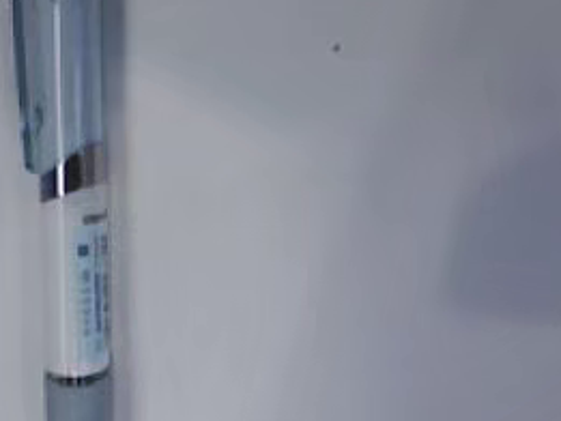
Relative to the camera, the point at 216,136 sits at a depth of 18.1 centimeters.
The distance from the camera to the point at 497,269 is 17.9 centimeters.
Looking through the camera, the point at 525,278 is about 17.9 centimeters away.
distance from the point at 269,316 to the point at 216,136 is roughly 3.4 centimeters
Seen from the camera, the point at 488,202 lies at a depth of 17.7 centimeters.
